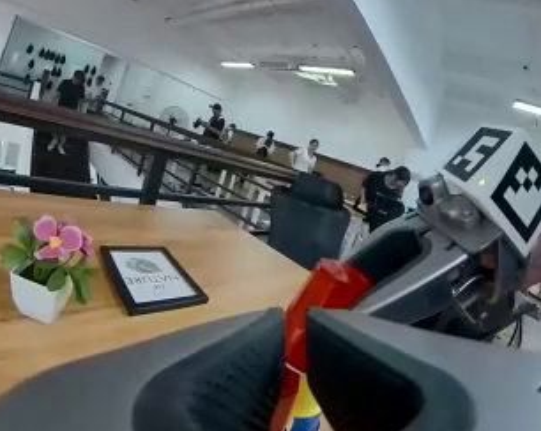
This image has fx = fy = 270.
depth reading for the surface at (349, 6): 1.32 metres
closest between the red cup at (324, 294) and the surface at (464, 119): the red cup at (324, 294)
depth at the surface at (179, 149): 0.98 metres
dist the surface at (518, 115) to the red cup at (324, 294): 5.06 metres
the surface at (248, 89) camera depth: 5.23 metres
straight-line distance the surface at (349, 6) to the surface at (260, 60): 4.10 metres
closest to lens, the surface at (518, 115) or the surface at (260, 60): the surface at (518, 115)
depth at the surface at (52, 287): 0.27 metres
